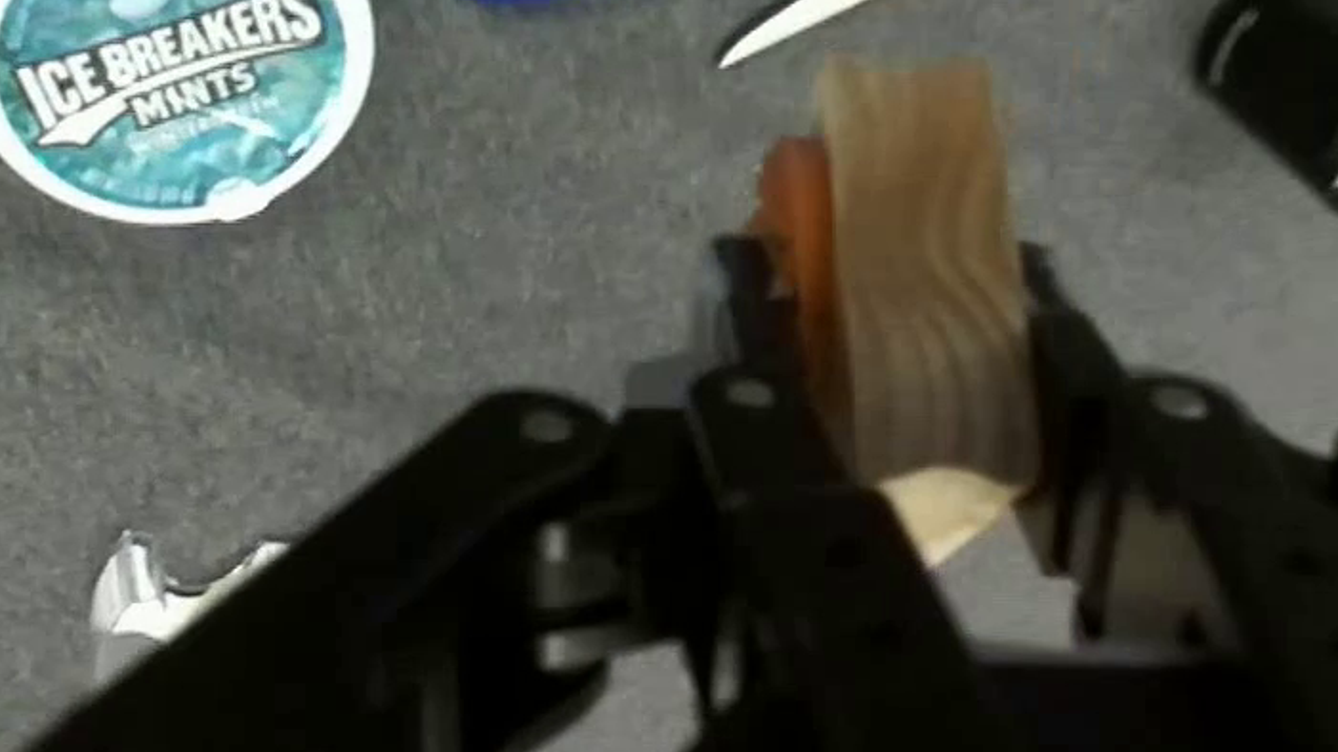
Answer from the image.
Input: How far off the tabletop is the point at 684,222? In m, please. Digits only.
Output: 0.000
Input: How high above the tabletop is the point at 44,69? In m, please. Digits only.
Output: 0.016
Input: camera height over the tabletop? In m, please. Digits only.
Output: 0.277
